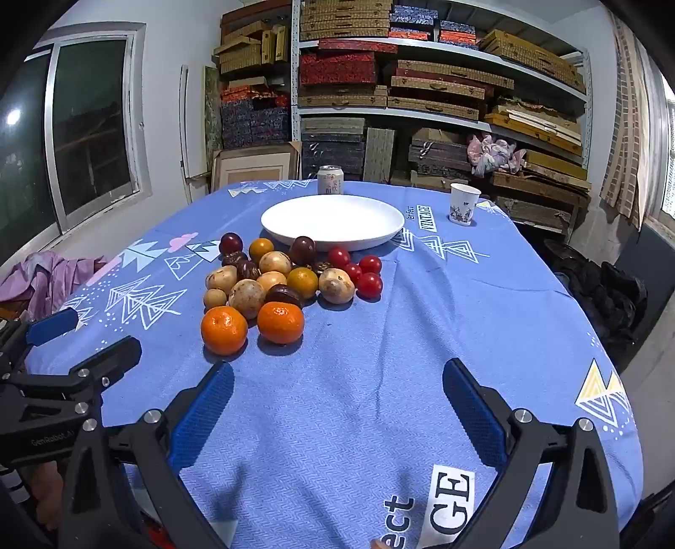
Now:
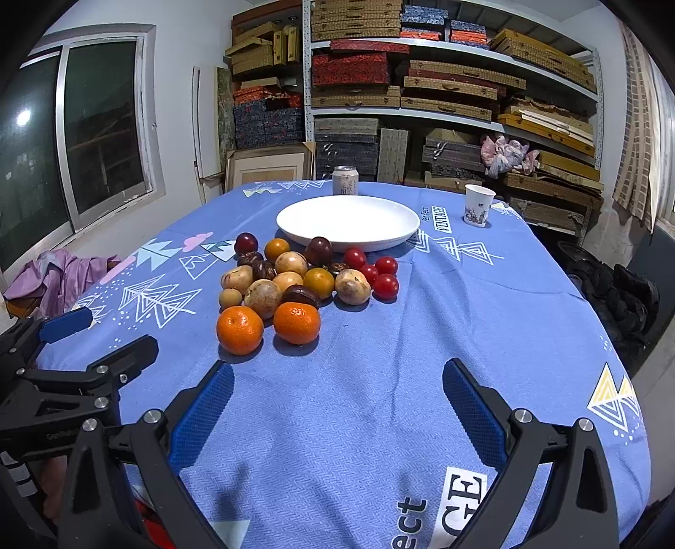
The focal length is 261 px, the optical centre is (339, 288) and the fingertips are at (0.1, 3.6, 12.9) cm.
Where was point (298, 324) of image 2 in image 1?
[281, 324]
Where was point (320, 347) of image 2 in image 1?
[304, 346]
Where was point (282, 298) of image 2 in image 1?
[266, 298]
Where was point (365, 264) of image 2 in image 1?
[349, 263]
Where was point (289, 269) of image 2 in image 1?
[273, 268]
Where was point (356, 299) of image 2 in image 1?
[340, 298]
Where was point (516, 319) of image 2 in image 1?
[501, 317]
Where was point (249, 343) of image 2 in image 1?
[233, 343]
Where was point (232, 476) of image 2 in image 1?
[219, 477]
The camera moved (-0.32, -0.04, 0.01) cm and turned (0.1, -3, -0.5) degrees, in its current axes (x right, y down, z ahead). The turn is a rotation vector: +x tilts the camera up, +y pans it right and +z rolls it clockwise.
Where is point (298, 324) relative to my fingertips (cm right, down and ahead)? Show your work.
Match in image 1: (281, 324)
Lens distortion: small
With the camera's turn undone = (281, 324) rotated by (-0.1, 3, 0.5) degrees = (295, 324)
Shift in x = 295 - 298 = -3 px, too small to triangulate
Depth by eye ≈ 23.2 cm
Right of the camera = (x - centre x) · depth / focal length = (298 - 339) · 23.2 / 261 = -3.6 cm
Down from the camera = (y - centre y) · depth / focal length = (324 - 288) · 23.2 / 261 = 3.2 cm
From the fingertips = (right, down, depth) - fingertips = (-3.6, 3.2, 23.2) - (0.1, 3.6, 12.9) = (-3.7, -0.4, 10.3) cm
Between the fingers? no
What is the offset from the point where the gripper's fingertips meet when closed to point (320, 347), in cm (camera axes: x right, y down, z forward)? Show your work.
Match in image 1: (304, 346)
Lens distortion: small
With the camera's turn undone = (304, 346) rotated by (-0.1, 3, 0.5) degrees = (317, 346)
Shift in x = 317 - 320 = -3 px, too small to triangulate
Depth by eye ≈ 24.9 cm
Right of the camera = (x - centre x) · depth / focal length = (320 - 339) · 24.9 / 261 = -1.8 cm
Down from the camera = (y - centre y) · depth / focal length = (347 - 288) · 24.9 / 261 = 5.6 cm
From the fingertips = (right, down, depth) - fingertips = (-1.8, 5.6, 24.9) - (0.1, 3.6, 12.9) = (-1.9, 2.0, 12.0) cm
Between the fingers? no
